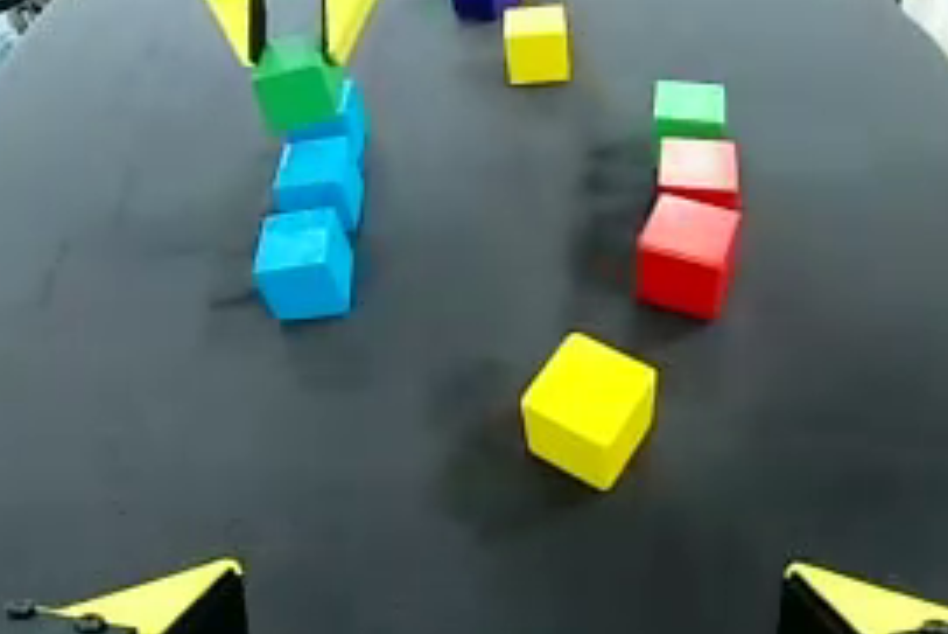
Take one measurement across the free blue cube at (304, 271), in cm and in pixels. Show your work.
Real span ≈ 4.2 cm
Endpoints: (304, 211), (304, 320)
Span in pixels = 320 - 211 = 109 px
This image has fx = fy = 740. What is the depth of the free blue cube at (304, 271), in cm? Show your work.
Depth = focal length · real span / span in pixels = 740 · 4.2 / 109 = 28.5 cm
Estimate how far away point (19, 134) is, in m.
0.42
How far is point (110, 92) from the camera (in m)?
0.43
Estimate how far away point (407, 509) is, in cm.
22.9
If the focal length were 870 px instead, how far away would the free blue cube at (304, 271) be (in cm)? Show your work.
Depth = focal length · real span / span in pixels = 870 · 4.2 / 109 = 33.5 cm
